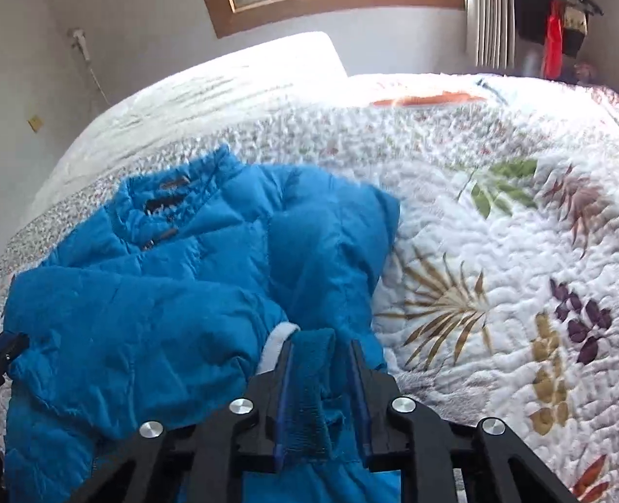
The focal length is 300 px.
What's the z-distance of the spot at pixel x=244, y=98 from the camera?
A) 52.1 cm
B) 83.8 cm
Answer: A) 52.1 cm
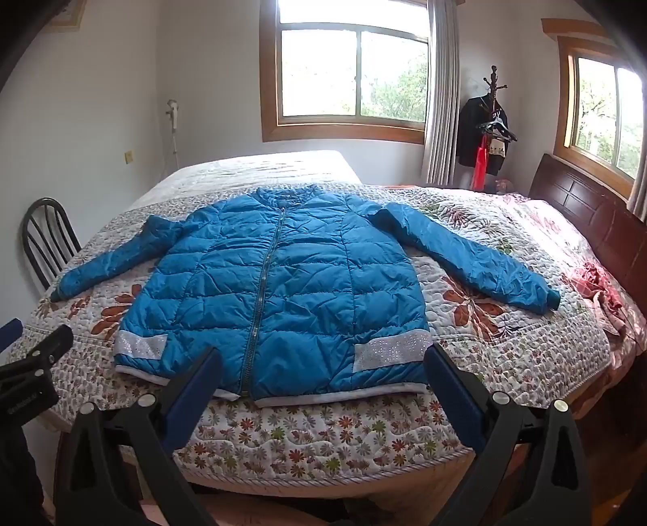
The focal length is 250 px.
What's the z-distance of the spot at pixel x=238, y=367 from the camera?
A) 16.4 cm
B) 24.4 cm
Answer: B) 24.4 cm
